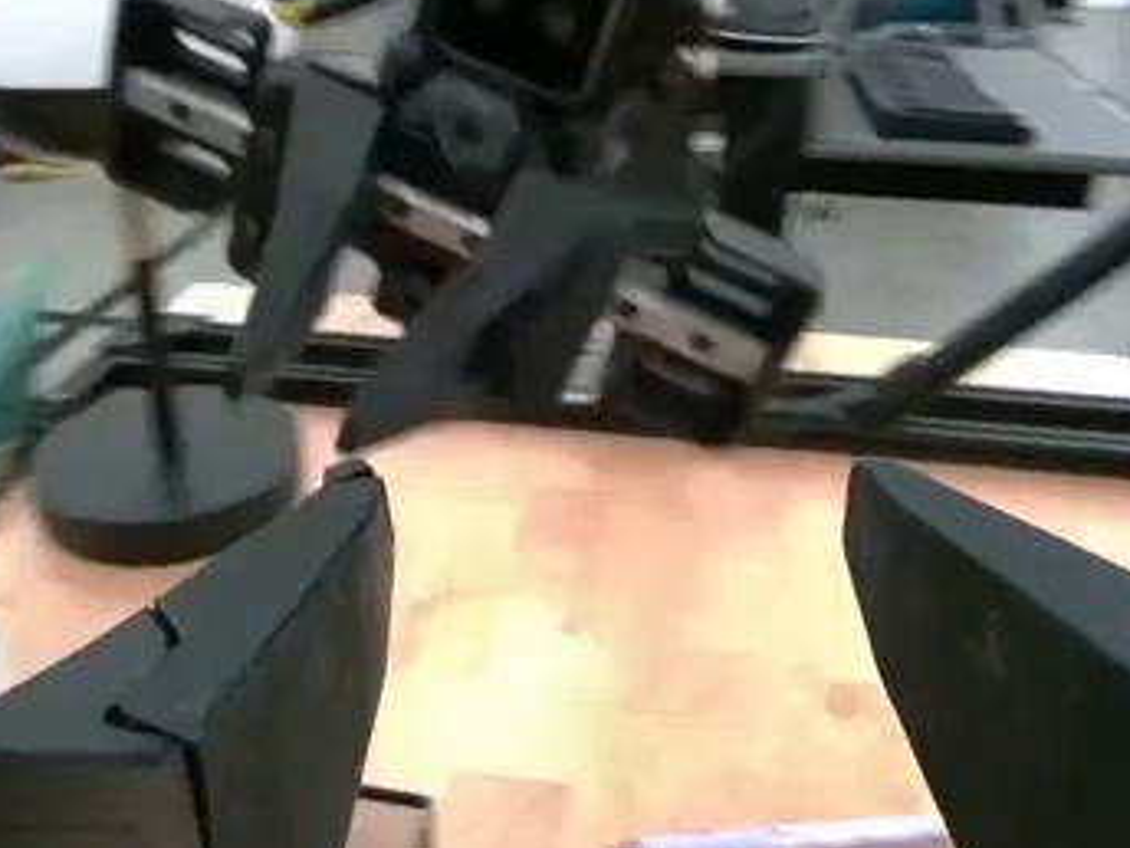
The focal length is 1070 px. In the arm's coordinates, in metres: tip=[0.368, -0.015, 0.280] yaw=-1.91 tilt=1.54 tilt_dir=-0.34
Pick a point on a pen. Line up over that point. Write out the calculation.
Pen: at (878, 839)
Spot straight below the gripper: below the picture
Error right in the picture ≈ 0.136 m
Error up in the picture ≈ 0.208 m
Picture right, in the arm's axes = (cos(yaw), sin(yaw)) = (cos(-1.91), sin(-1.91)) = (-0.333, -0.943)
Picture up, in the arm's axes = (-sin(yaw), cos(yaw)) = (0.943, -0.333)
Move = error right × picture right + error up × picture up = 0.136 × (-0.333, -0.943) + 0.208 × (0.943, -0.333) = (0.151, -0.198) m
Goal = tip + move = (0.368, -0.015) + (0.151, -0.198) = (0.519, -0.213) m
Length of the move = √(0.151² + (-0.198)²) = 0.249 m
Lined up before the move (within 0.02 m)? 0.249 ≥ 0.02, so no
